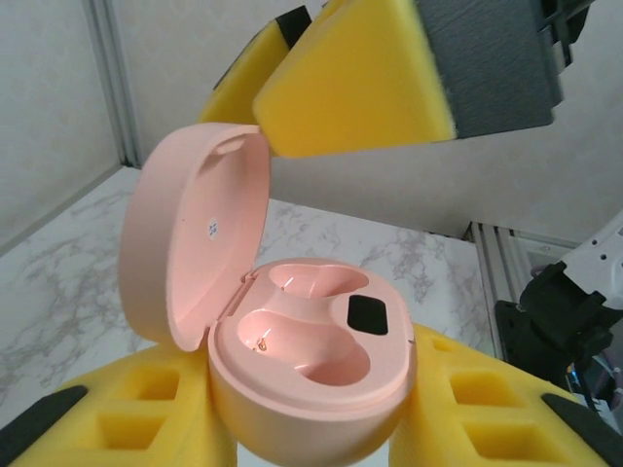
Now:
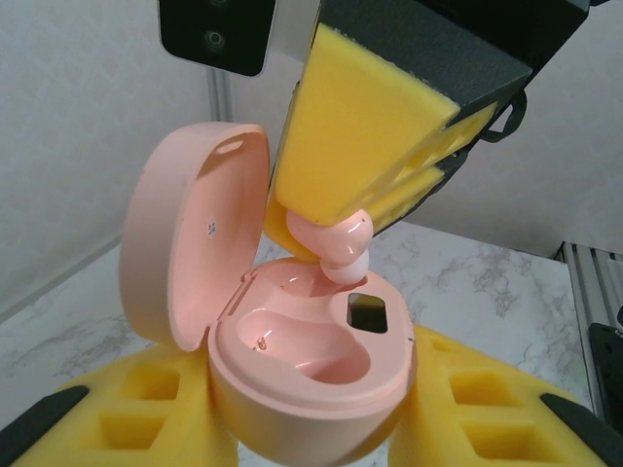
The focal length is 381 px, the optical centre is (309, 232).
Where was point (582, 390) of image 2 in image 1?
hidden
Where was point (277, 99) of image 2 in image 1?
[182, 82]
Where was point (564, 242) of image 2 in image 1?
[471, 222]
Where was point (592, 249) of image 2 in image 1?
[495, 227]
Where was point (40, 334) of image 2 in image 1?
out of view
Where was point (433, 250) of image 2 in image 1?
[354, 239]
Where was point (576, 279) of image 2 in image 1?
[483, 258]
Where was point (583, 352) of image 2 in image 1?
[491, 330]
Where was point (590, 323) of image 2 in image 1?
[496, 301]
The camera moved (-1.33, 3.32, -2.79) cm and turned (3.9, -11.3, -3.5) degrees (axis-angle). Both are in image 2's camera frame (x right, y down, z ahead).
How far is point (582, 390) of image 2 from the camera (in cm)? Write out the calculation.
In image 1: hidden, so can't triangulate
Depth: about 44.2 cm
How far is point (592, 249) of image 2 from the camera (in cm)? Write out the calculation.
In image 1: (495, 227)
Lens distortion: small
Corrected for the turn = (495, 227) rotated by (-3.9, 11.3, 3.5) degrees = (599, 269)
Shift in y = 269 - 249 = 20 px
Pixels from centre = 269 - 232 = 37 px
Depth = (focal length * move down - pixels from centre * move ahead) / shift = (381 * 3.32 - 37 * (-2.79)) / 20 = (1264.92 - (-103.23)) / 20 = 1368.15 / 20 = 68.4 cm
